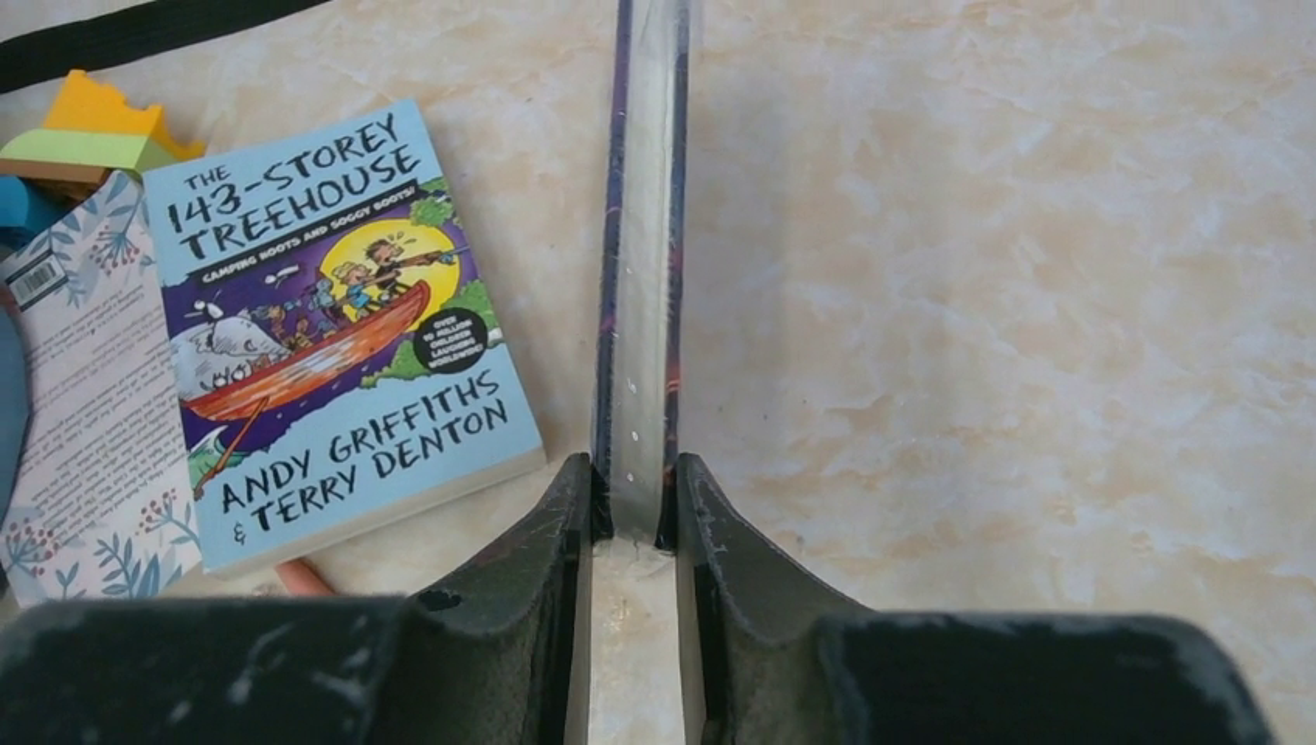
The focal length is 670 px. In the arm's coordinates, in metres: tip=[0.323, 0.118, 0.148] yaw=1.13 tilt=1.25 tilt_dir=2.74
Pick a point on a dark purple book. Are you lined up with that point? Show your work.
Dark purple book: pixel (641, 233)
Where the gripper would land if it went straight down: (640, 469)
Offset right in the picture ≈ 0.001 m
Offset up in the picture ≈ 0.049 m
Picture right, in the arm's axes = (cos(yaw), sin(yaw)) = (cos(1.13), sin(1.13)) = (0.427, 0.904)
Picture up, in the arm's axes = (-sin(yaw), cos(yaw)) = (-0.904, 0.427)
Move = offset right · picture right + offset up · picture up = 0.001 · (0.427, 0.904) + 0.049 · (-0.904, 0.427) = (-0.044, 0.022) m
Goal = tip + move = (0.323, 0.118) + (-0.044, 0.022) = (0.279, 0.140) m
Length of the move = √((-0.044)² + 0.022²) = 0.049 m
Lined up (within 0.02 m)? 0.049 ≥ 0.02, so no
